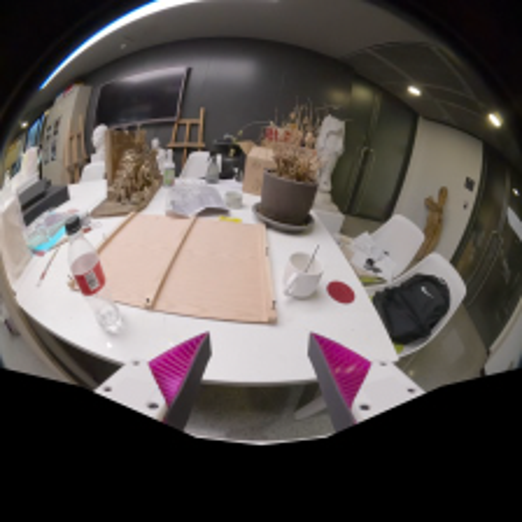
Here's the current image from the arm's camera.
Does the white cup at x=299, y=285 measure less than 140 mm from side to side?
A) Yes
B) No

A)

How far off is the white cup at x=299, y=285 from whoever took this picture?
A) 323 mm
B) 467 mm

B)

